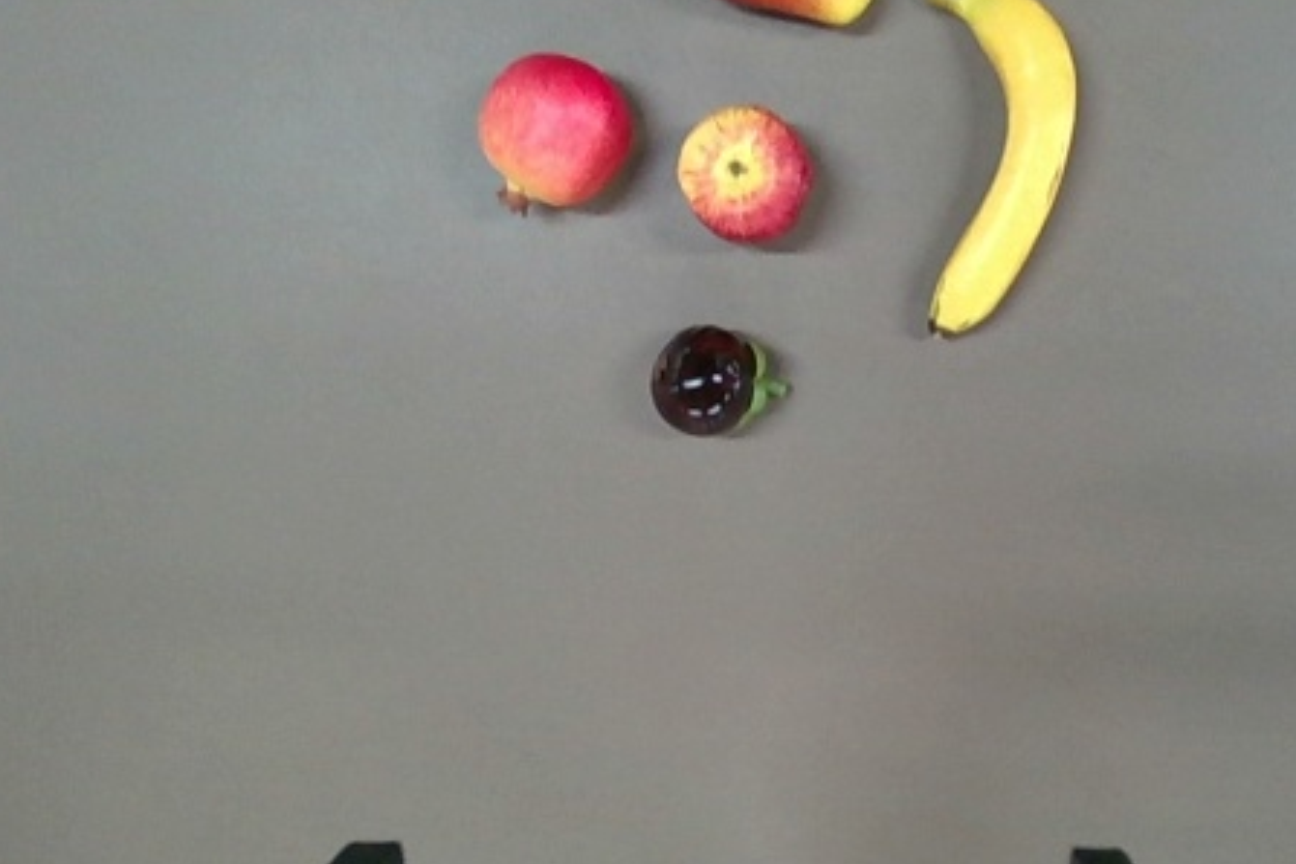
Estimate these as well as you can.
Cropping slivers off the image's upper edge, which object is lost sooner, the apple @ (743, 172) or the banana?
Answer: The banana
Taking horizontal pixel position as a number rising toward the right, does the banana score higher than the apple?
Answer: Yes
Is the banana's pixel x-coordinate greater than half the image width?
Answer: Yes
To crop the banana out of the photo while keeping the apple, which edge should you trim from: top or bottom?
Answer: Top
